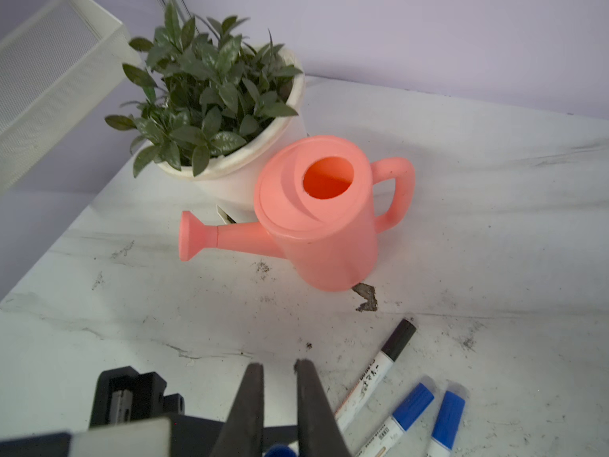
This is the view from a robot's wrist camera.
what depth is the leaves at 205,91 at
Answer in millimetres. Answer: 197 mm
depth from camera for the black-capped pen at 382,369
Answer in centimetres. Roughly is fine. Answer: 24 cm
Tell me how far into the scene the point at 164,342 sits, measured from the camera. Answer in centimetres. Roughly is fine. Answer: 31 cm
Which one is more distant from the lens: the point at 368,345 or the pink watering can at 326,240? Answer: the point at 368,345
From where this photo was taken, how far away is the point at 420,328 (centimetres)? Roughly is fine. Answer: 25 cm
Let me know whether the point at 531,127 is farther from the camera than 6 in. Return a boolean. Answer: true
